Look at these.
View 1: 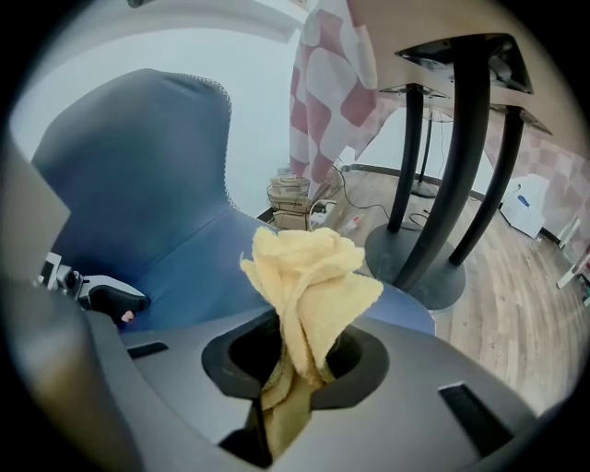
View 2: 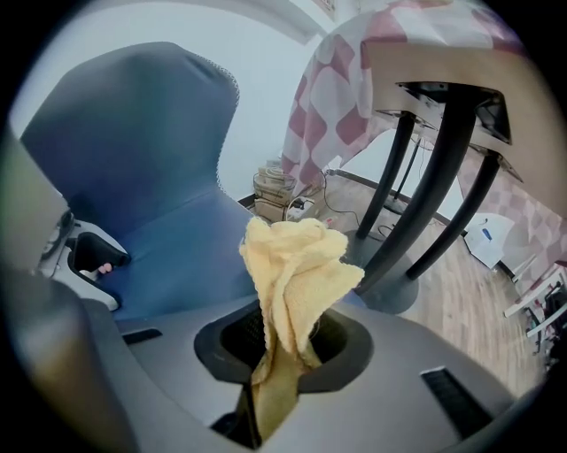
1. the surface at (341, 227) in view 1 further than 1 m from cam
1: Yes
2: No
2
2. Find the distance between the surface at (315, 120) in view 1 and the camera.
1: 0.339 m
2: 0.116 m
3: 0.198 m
3
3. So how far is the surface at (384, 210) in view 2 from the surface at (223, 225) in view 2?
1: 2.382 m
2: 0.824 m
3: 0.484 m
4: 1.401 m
4
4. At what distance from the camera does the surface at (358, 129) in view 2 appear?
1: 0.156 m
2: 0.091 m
1
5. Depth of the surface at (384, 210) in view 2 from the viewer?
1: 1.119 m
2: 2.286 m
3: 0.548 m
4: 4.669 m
1
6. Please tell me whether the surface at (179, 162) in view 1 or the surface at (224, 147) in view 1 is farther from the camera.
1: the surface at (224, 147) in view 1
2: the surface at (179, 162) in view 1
1
